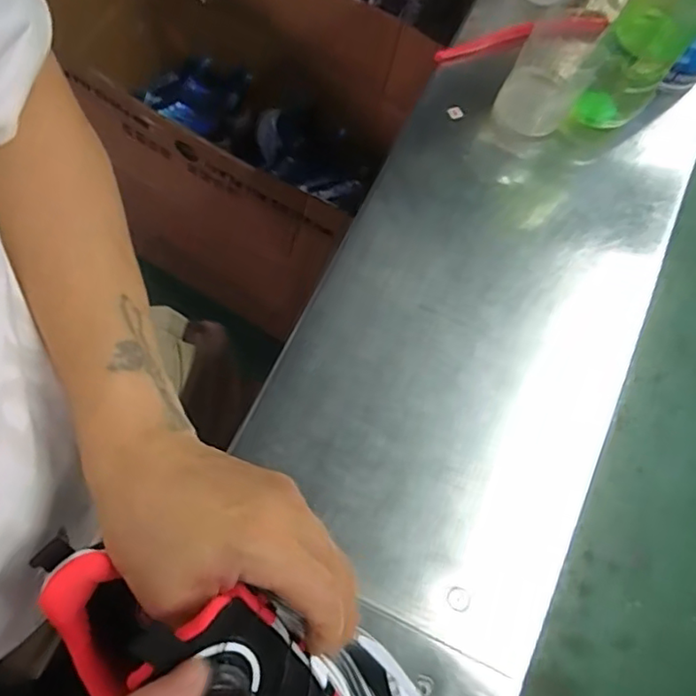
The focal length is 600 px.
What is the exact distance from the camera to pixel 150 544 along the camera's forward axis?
26.4 centimetres

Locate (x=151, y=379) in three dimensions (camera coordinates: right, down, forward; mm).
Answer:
(-105, 17, 309)

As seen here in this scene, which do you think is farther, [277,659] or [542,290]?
[542,290]

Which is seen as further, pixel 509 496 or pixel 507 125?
pixel 507 125

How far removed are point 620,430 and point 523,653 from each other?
18.8 centimetres

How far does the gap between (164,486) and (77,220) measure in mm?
154

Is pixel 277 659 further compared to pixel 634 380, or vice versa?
pixel 634 380

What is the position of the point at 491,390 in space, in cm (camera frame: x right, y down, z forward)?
(10.2, 3.3, 45.6)

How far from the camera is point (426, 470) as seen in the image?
0.425 metres

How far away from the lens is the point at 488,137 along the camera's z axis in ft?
1.798

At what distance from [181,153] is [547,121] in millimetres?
492

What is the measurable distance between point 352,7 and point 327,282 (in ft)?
2.095

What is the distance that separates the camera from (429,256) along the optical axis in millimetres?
493

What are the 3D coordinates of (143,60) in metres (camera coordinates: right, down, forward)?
(-0.398, -0.546, 1.145)

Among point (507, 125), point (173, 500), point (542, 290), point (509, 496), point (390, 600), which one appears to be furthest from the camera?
point (507, 125)

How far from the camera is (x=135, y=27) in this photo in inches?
43.41

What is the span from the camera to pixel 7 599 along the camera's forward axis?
30.7 centimetres

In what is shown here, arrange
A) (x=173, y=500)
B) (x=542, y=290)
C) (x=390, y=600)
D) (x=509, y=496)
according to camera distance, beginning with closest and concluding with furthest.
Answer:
1. (x=173, y=500)
2. (x=390, y=600)
3. (x=509, y=496)
4. (x=542, y=290)

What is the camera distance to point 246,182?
0.795 m

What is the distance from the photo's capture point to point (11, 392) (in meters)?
0.285

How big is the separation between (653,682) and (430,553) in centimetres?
17.8

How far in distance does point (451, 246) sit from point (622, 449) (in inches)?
8.08

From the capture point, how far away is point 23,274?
0.299m
